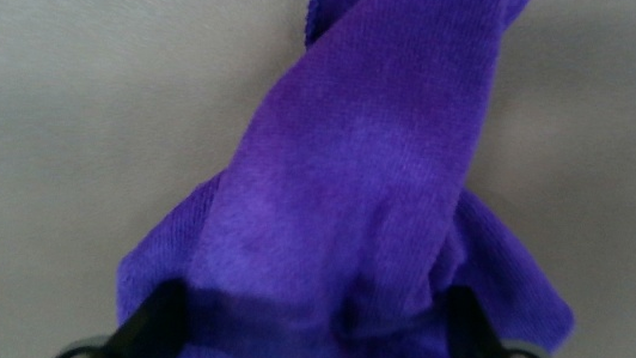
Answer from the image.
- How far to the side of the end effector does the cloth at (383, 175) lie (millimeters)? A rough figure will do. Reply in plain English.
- For the cloth at (383, 175): 19mm to the right.
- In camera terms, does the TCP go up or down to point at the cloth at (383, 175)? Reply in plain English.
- Looks like up.
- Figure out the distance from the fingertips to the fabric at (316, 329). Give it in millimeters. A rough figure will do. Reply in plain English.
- The fingertips are 37mm from the fabric at (316, 329).
